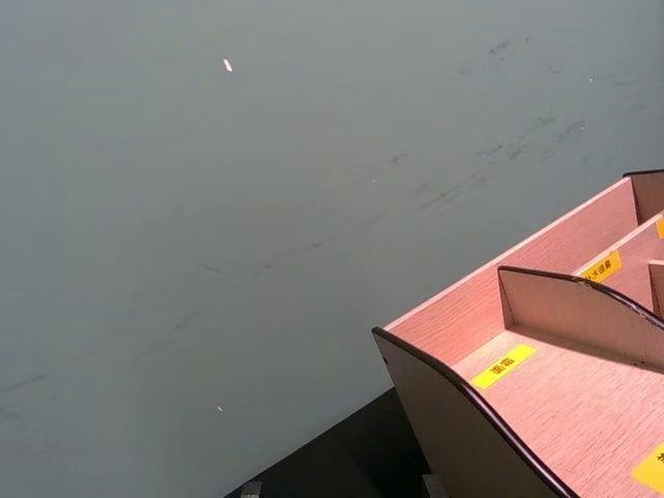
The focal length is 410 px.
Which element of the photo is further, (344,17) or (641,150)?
(641,150)

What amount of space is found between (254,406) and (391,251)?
8.39 inches

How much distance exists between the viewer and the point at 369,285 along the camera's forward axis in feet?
1.409

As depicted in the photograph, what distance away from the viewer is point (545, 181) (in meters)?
0.475

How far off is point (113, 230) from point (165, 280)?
60 millimetres

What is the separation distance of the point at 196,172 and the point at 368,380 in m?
0.286

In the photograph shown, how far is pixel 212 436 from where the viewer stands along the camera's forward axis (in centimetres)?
41.2

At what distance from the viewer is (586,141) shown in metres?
0.483

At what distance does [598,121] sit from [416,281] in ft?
0.964

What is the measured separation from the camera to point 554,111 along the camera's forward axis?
1.498ft

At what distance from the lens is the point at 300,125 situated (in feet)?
1.201

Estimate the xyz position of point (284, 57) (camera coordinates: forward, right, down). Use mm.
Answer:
(348, -42, -158)

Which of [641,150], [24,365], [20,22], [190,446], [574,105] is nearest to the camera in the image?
[20,22]

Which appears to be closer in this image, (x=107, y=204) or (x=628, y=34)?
(x=107, y=204)

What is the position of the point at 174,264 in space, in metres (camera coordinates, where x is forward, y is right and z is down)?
(0.359, -0.140, 0.019)

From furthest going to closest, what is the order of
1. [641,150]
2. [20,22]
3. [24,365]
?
[641,150]
[24,365]
[20,22]

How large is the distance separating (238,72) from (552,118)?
0.348 m

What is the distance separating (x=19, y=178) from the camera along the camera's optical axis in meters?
0.305

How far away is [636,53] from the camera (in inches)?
18.79

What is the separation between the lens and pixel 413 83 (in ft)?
1.286

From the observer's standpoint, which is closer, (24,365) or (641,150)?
(24,365)

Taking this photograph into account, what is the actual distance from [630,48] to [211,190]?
1.645 feet

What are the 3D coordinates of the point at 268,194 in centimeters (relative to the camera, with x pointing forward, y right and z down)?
(37.1, -5.9, -4.4)
